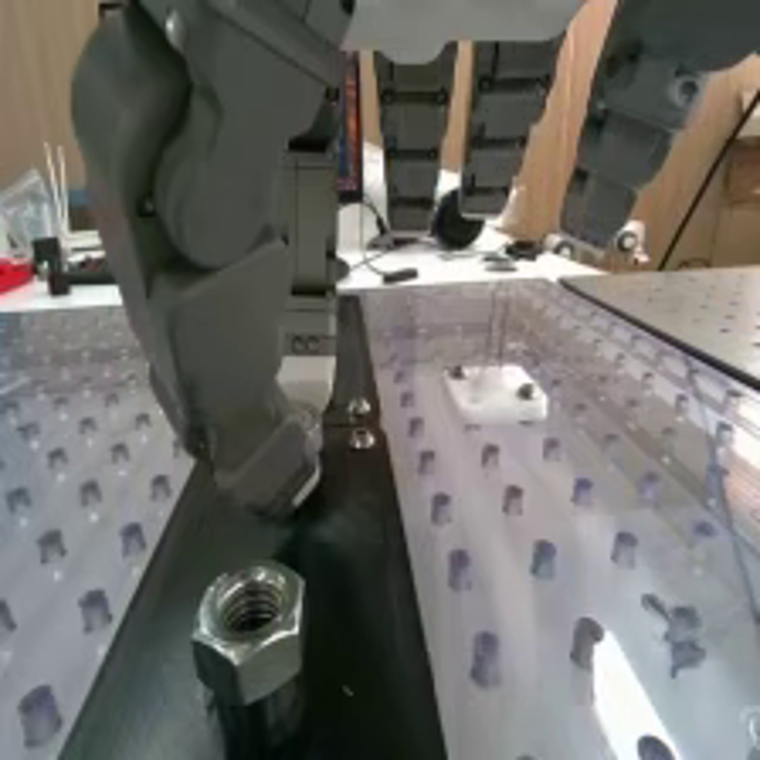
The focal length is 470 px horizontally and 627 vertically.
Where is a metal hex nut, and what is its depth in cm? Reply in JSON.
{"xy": [252, 646], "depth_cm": 7.6}
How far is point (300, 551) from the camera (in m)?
0.122
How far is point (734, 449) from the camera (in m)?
0.174
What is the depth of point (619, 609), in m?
0.114
